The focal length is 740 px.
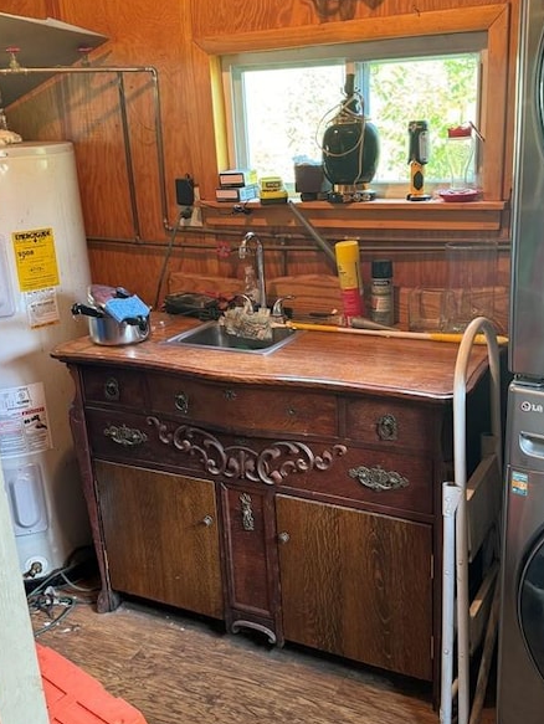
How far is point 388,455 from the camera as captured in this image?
1.82m

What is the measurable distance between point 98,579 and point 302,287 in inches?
50.3

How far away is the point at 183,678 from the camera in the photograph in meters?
2.15

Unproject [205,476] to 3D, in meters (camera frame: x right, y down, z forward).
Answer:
(-0.19, 0.33, 2.12)

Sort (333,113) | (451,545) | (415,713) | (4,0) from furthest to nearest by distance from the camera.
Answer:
(4,0) → (333,113) → (415,713) → (451,545)

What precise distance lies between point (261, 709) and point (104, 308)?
1.21 metres

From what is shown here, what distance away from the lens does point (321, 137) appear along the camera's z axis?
236 centimetres

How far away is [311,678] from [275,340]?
39.2 inches

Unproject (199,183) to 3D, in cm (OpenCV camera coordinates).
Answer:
(-25, -62, 255)

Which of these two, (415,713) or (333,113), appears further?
(333,113)

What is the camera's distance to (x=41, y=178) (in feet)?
7.91

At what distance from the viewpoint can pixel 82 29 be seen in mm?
2531

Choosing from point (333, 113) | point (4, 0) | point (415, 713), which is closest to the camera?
point (415, 713)

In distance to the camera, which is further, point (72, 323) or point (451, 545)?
point (72, 323)

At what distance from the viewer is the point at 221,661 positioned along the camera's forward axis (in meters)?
2.20

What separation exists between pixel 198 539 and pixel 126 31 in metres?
1.72

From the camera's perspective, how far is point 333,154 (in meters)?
2.22

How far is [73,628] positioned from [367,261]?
1.50 m

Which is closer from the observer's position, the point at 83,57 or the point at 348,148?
the point at 348,148

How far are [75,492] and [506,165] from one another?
5.95 feet

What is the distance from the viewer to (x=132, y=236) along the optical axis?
2751mm

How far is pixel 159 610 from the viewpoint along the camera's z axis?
2447mm

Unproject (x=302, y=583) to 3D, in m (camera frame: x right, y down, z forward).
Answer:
(0.09, 0.62, 2.06)
